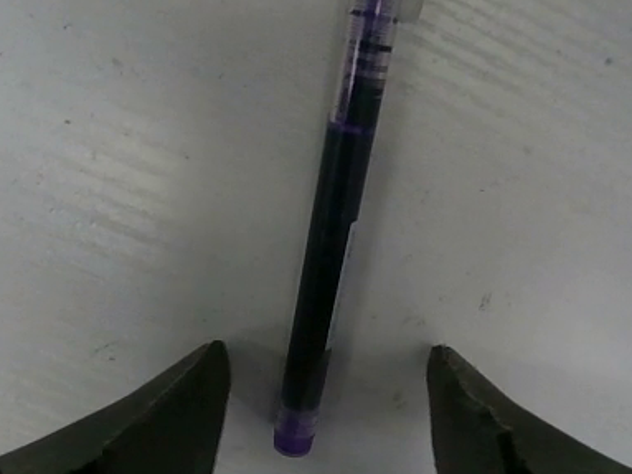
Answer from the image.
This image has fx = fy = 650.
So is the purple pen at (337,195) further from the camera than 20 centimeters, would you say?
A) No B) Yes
A

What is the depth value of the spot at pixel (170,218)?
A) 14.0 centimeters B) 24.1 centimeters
A

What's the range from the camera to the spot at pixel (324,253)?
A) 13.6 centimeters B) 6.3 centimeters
A

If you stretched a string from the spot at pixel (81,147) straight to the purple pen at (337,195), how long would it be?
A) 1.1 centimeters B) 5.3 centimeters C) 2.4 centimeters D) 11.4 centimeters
B

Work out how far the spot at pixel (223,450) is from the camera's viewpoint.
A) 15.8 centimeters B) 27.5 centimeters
A

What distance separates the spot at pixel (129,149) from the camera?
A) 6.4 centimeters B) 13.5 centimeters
B

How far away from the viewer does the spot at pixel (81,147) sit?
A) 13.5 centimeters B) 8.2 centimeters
A

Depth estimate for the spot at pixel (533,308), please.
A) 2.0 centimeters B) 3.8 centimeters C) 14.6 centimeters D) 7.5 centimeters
C

